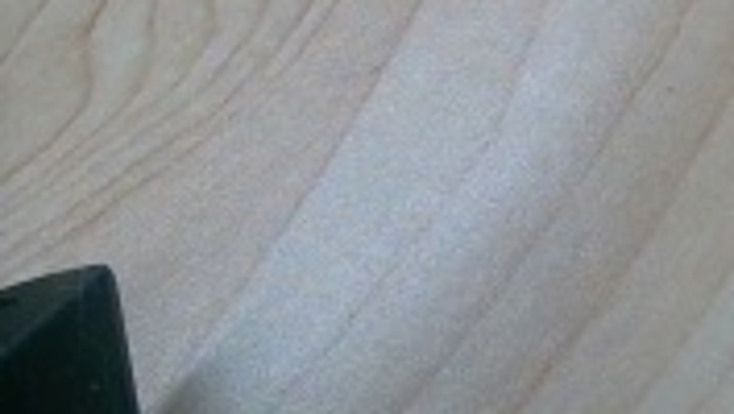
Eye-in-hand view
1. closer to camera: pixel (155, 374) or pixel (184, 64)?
pixel (155, 374)
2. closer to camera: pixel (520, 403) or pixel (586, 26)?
pixel (520, 403)
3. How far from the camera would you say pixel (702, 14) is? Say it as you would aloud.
twelve centimetres
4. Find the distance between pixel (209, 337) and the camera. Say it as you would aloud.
ten centimetres
